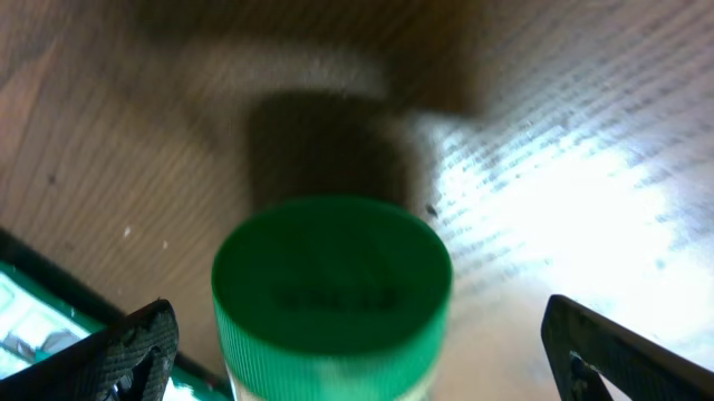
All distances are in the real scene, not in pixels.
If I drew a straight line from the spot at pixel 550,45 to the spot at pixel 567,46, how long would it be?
4 millimetres
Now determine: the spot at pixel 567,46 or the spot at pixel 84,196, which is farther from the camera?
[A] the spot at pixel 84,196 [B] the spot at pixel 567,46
[A] the spot at pixel 84,196
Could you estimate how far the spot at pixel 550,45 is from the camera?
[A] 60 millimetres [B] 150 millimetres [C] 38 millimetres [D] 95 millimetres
[D] 95 millimetres
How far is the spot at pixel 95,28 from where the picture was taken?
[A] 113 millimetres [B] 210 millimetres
[A] 113 millimetres
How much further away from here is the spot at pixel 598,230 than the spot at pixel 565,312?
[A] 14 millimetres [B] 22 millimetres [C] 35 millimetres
[C] 35 millimetres
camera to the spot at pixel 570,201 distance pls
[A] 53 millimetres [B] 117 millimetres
[B] 117 millimetres
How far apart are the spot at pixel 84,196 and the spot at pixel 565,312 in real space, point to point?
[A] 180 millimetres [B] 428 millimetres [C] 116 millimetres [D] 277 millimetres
[A] 180 millimetres
